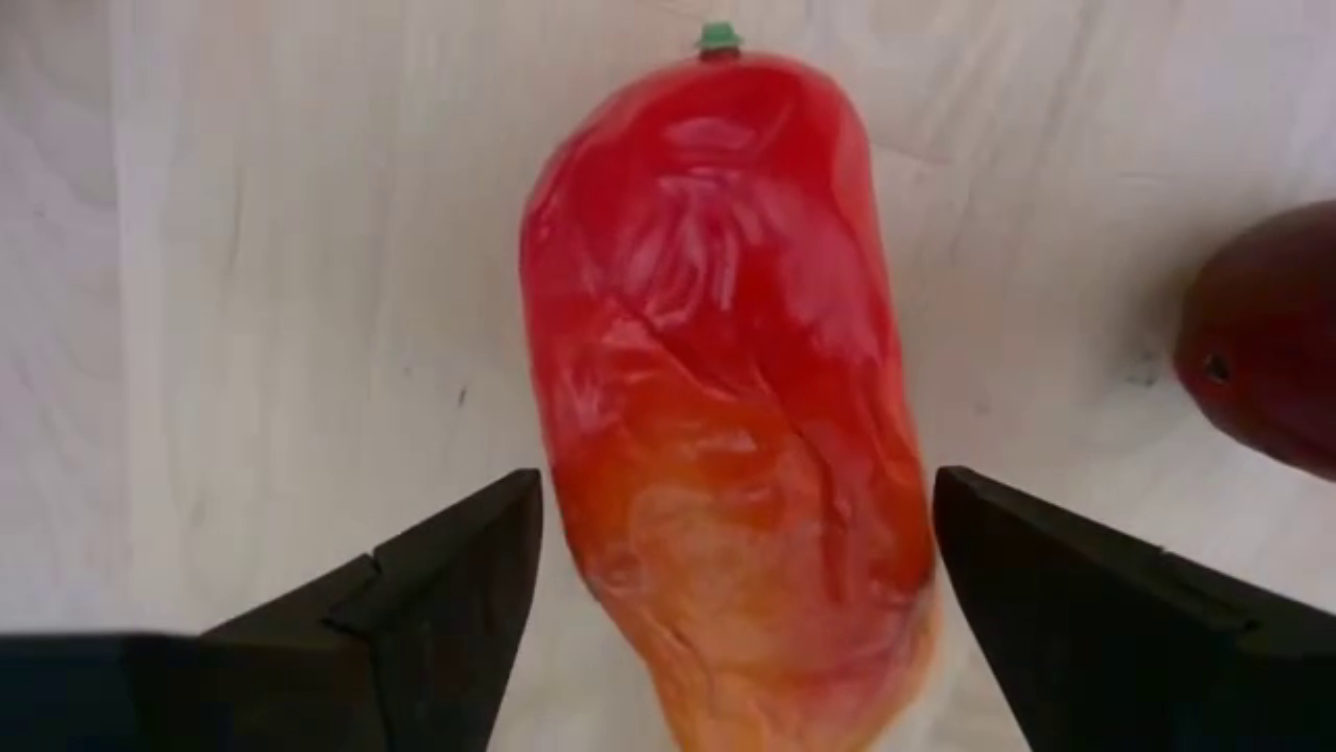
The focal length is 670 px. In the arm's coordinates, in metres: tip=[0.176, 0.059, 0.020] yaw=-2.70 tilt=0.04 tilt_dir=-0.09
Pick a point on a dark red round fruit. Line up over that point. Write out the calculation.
Dark red round fruit: pixel (1255, 358)
Where the gripper would land: (736, 494)
Gap right in the image ≈ 0.075 m
Gap up in the image ≈ 0.025 m
Image right, in the arm's axes = (cos(yaw), sin(yaw)) = (cos(-2.70), sin(-2.70)) = (-0.904, -0.427)
Image up, in the arm's axes = (-sin(yaw), cos(yaw)) = (0.427, -0.904)
Move = gap right · image right + gap up · image up = 0.075 · (-0.904, -0.427) + 0.025 · (0.427, -0.904) = (-0.057, -0.055) m
Goal = tip + move = (0.176, 0.059) + (-0.057, -0.055) = (0.119, 0.004) m
Distance to move = √((-0.057)² + (-0.055)²) = 0.079 m
Already lined up (within 0.02 m)? 0.079 ≥ 0.02, so no
